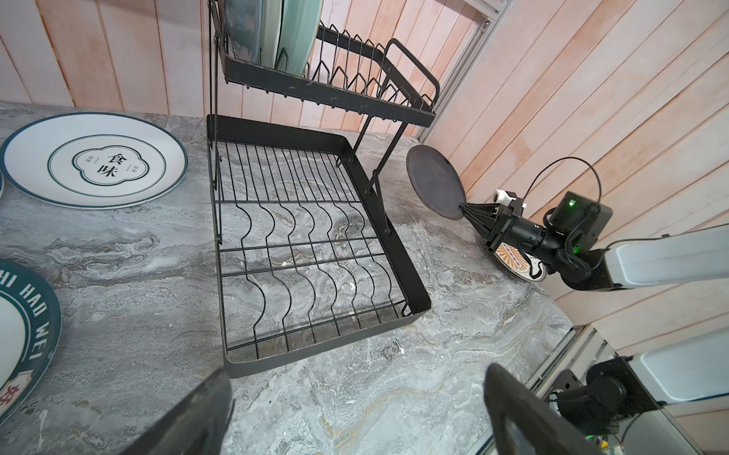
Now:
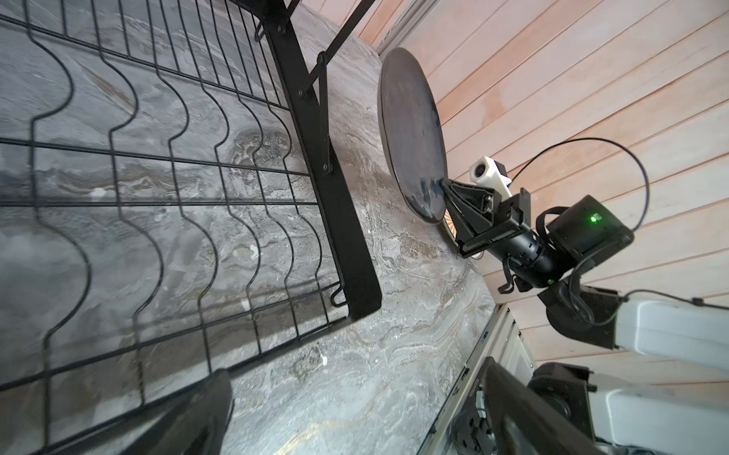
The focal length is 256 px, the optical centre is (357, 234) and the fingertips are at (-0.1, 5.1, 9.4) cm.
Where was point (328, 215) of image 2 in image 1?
[391, 259]
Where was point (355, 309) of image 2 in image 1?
[415, 311]
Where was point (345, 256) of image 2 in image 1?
[405, 282]
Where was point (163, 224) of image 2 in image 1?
[309, 275]
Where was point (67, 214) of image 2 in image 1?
[276, 274]
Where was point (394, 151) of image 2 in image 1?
[429, 202]
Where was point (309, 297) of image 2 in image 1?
[387, 311]
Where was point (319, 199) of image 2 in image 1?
[385, 250]
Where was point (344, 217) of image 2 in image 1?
[401, 257]
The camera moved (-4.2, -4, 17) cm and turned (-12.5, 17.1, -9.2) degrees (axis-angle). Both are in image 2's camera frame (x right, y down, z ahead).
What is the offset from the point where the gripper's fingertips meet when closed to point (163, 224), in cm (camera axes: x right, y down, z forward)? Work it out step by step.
Same point in image 1: (309, 275)
Lens distortion: small
With the camera's turn undone = (309, 275) rotated by (12.5, -17.1, 9.2) degrees = (221, 204)
Shift in x = 221 − 163 = 58 px
Pixels from centre = 221 − 357 = -136 px
Depth = (focal length × move right − pixels from centre × move ahead) ÷ shift = (256 × (-4.2) − (-136) × 17) ÷ 58 = (-1075.2 − (-2312)) ÷ 58 = 1236.8 ÷ 58 = 21.3 cm
Right of the camera = (x − centre x) × depth ÷ focal length = (163 − 357) × 21.3 ÷ 256 = -16.1 cm
Down from the camera = (y − centre y) × depth ÷ focal length = (224 − 234) × 21.3 ÷ 256 = -0.8 cm
From the fingertips = (right, down, depth) − fingertips = (-16.1, -0.8, 21.3) − (-0.1, 5.1, 9.4) = (-16.0, -5.9, 11.9) cm
Between the fingers? no
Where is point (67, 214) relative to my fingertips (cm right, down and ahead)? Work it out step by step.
Same point in image 1: (276, 274)
Lens distortion: small
With the camera's turn undone = (276, 274) rotated by (12.5, -17.1, 9.2) degrees = (179, 197)
Shift in x = 179 − 67 = 112 px
Pixels from centre = 179 − 357 = -178 px
Depth = (focal length × move right − pixels from centre × move ahead) ÷ shift = (256 × (-4.2) − (-178) × 17) ÷ 112 = (-1075.2 − (-3026)) ÷ 112 = 1950.8 ÷ 112 = 17.4 cm
Right of the camera = (x − centre x) × depth ÷ focal length = (67 − 357) × 17.4 ÷ 256 = -19.7 cm
Down from the camera = (y − centre y) × depth ÷ focal length = (214 − 234) × 17.4 ÷ 256 = -1.4 cm
From the fingertips = (right, down, depth) − fingertips = (-19.7, -1.4, 17.4) − (-0.1, 5.1, 9.4) = (-19.6, -6.5, 8.0) cm
Between the fingers? no
